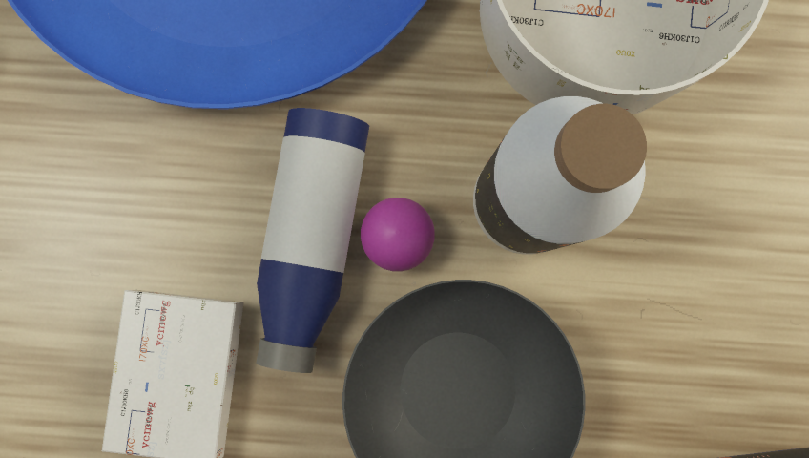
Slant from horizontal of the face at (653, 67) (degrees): 0
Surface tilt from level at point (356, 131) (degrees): 51
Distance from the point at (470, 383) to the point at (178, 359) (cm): 16
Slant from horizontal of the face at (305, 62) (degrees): 21
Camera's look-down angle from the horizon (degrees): 86
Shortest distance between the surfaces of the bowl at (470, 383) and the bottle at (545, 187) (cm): 2
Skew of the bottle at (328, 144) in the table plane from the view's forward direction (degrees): 7
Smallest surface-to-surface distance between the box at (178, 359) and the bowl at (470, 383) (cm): 7
